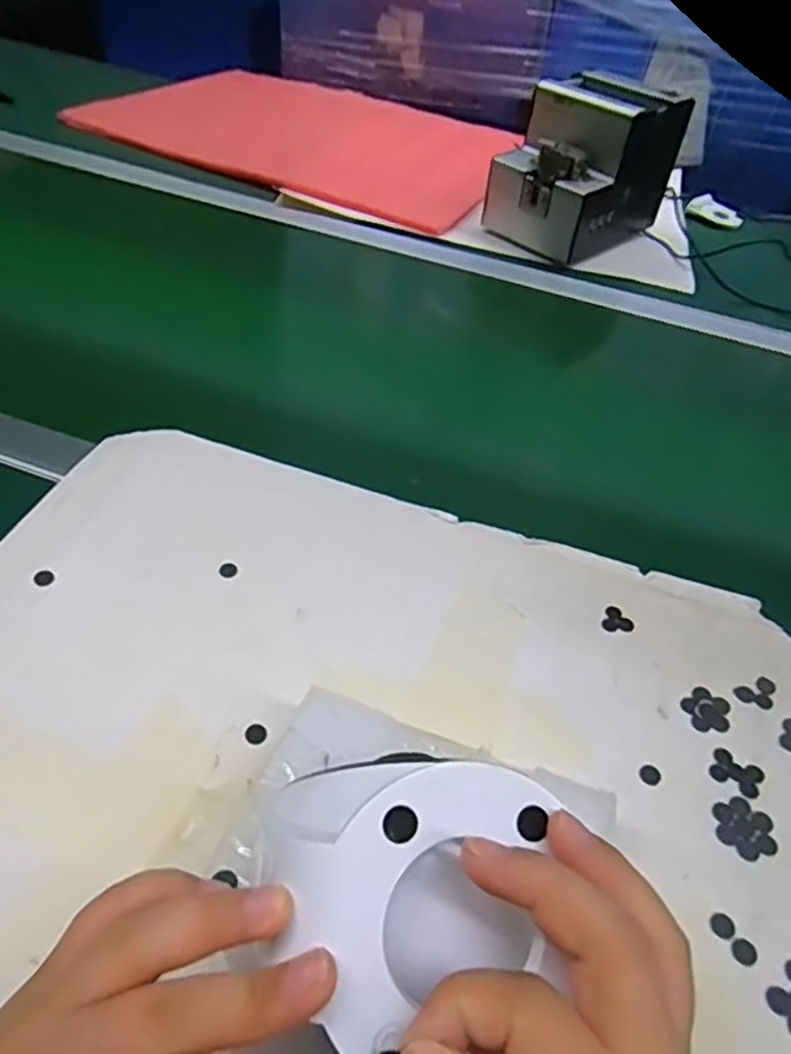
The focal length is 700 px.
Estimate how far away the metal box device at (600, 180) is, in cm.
78.4
